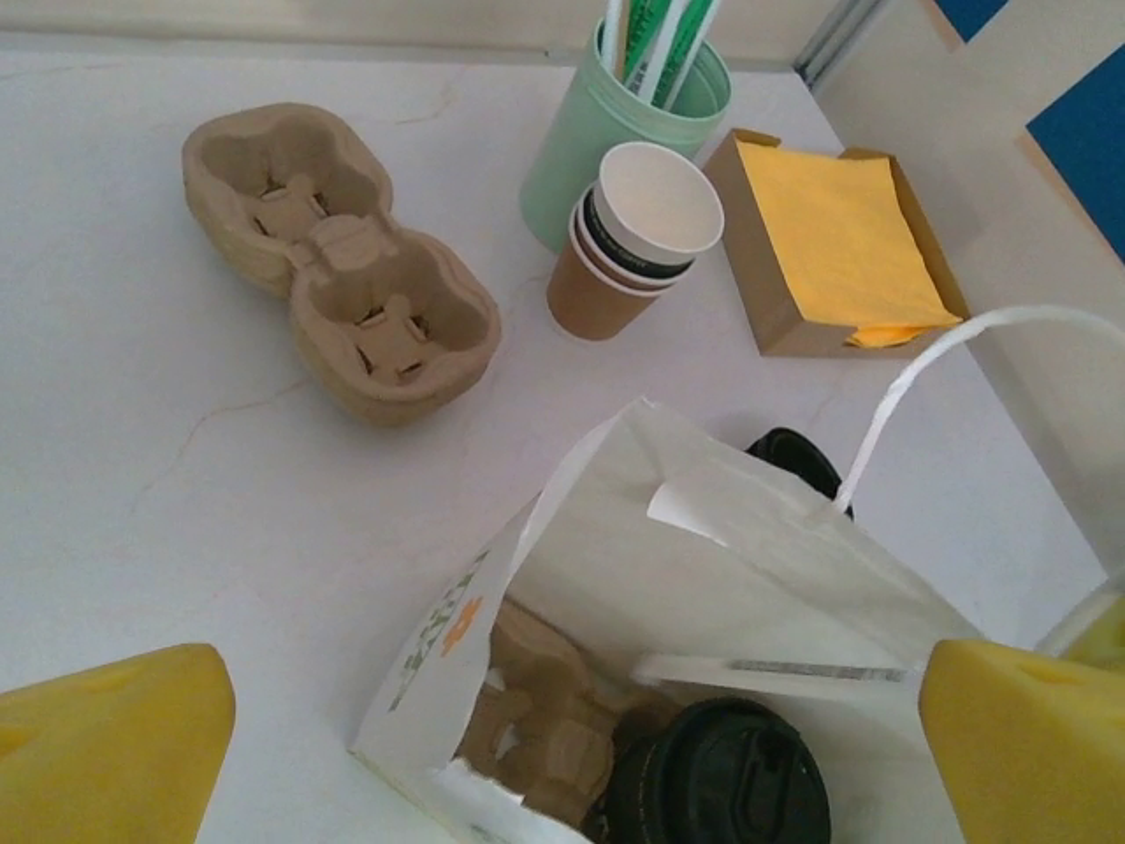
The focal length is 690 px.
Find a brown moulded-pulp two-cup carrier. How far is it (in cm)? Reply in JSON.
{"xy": [396, 326], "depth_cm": 43.7}
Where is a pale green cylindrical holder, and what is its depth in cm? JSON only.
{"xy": [603, 115], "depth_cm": 44.9}
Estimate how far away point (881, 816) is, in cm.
30.3
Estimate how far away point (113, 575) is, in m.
0.36
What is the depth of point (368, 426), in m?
0.44
